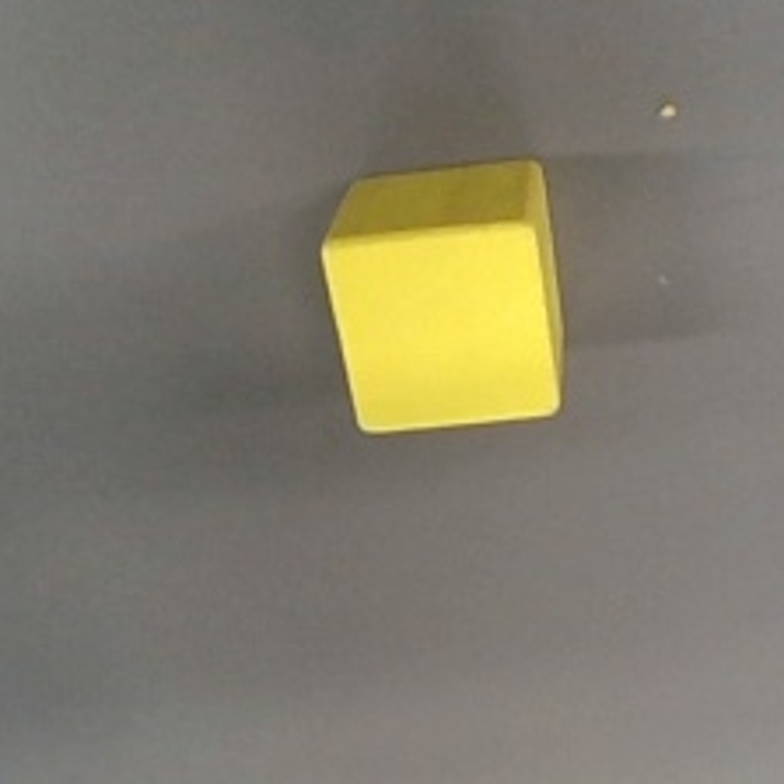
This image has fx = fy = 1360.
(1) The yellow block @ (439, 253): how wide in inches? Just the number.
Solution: 2.0
